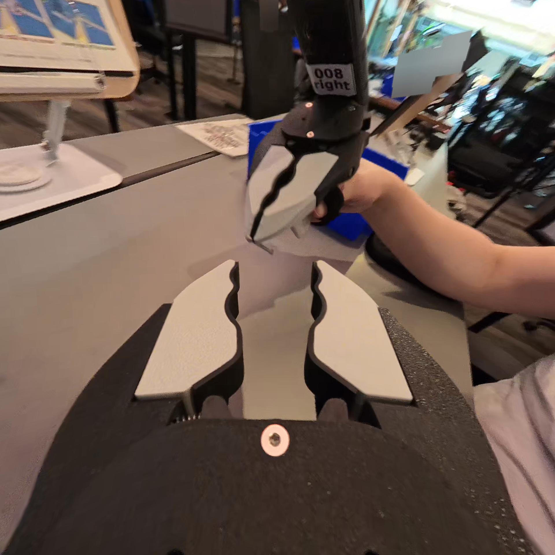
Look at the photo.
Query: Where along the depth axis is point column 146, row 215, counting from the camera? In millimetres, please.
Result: Point column 146, row 215 sits about 350 millimetres away.
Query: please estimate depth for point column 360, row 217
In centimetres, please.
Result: Point column 360, row 217 sits about 40.8 centimetres away.
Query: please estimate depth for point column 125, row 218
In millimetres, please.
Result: That's 335 millimetres.
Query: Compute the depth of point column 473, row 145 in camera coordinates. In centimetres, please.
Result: About 170.0 centimetres from the camera.
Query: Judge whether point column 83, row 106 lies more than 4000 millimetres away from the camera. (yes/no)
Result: no
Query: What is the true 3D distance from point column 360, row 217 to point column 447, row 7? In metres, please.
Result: I'd say 7.124 metres.
